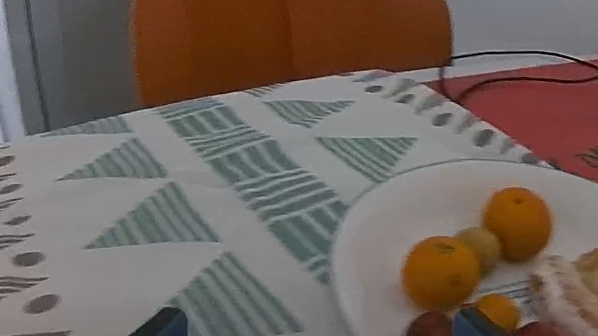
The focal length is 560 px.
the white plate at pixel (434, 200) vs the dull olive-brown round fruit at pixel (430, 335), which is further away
The white plate

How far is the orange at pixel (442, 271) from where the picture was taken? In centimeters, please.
25.8 centimeters

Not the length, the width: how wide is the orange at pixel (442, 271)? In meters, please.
0.036 meters

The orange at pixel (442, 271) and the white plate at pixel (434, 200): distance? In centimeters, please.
6.9 centimeters

